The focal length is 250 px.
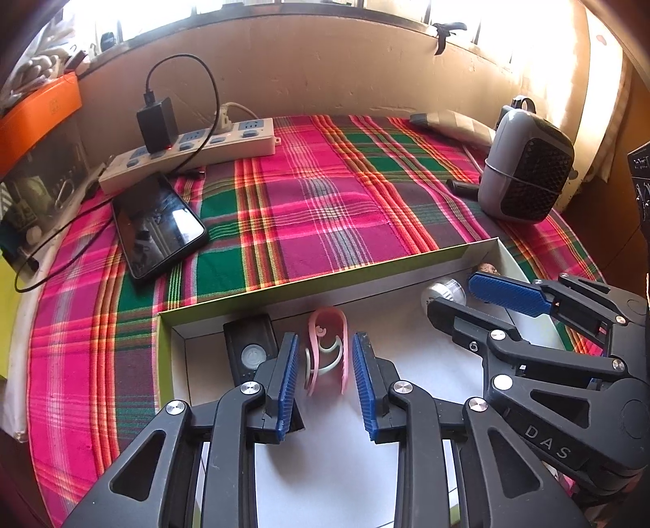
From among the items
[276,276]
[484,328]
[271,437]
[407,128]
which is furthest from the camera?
[407,128]

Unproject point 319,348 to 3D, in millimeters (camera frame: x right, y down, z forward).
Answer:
(-3, 38, 129)

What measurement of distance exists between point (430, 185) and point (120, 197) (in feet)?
1.19

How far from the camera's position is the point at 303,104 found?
37.1 cm

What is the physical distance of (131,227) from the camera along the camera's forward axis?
18.3 cm

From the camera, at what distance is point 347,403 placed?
0.412 feet

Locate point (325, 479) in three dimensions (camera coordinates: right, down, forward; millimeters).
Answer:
(0, 106, 100)

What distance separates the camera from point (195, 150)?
23.9cm

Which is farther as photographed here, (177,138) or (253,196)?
(177,138)

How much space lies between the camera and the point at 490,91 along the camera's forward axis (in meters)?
0.37

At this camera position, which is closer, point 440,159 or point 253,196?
point 253,196

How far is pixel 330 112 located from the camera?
1.303ft

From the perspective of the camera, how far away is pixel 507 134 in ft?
0.53

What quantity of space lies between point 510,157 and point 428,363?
8.04 inches

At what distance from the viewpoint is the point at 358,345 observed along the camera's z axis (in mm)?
106

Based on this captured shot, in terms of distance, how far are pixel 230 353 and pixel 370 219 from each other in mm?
158

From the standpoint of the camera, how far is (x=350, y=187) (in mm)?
238

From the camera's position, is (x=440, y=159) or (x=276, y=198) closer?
(x=276, y=198)

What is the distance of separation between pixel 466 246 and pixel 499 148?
12.7 centimetres

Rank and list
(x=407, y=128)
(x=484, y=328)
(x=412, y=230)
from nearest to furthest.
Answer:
(x=484, y=328)
(x=412, y=230)
(x=407, y=128)

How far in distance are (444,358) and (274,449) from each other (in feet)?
0.38

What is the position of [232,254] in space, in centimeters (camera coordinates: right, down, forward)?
(-7.0, -1.7, 18.0)

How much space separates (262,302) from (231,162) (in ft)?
0.69
